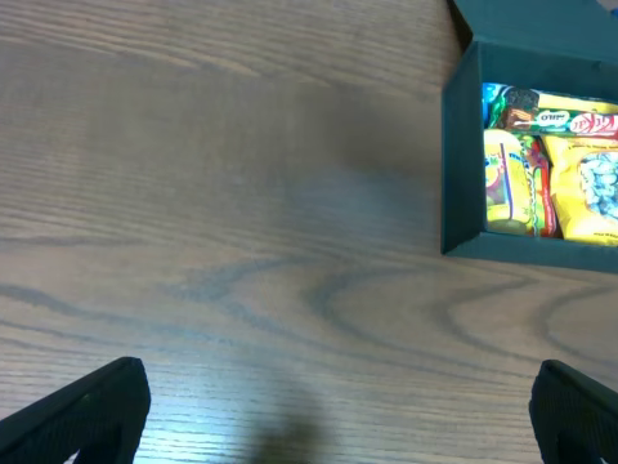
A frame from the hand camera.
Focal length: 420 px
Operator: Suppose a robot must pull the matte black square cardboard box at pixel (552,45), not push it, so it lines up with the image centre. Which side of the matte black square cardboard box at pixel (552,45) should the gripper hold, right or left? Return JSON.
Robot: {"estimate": "left"}
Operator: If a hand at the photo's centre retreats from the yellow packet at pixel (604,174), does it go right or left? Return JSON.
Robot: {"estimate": "left"}
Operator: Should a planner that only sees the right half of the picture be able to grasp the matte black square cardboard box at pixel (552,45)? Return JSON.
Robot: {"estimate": "yes"}
